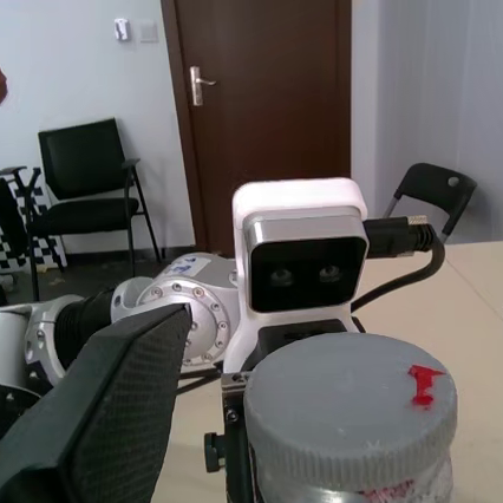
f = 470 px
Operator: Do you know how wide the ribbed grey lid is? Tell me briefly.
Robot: That'd be about 4.0 centimetres.
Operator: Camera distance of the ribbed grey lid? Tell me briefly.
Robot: 8.5 centimetres.
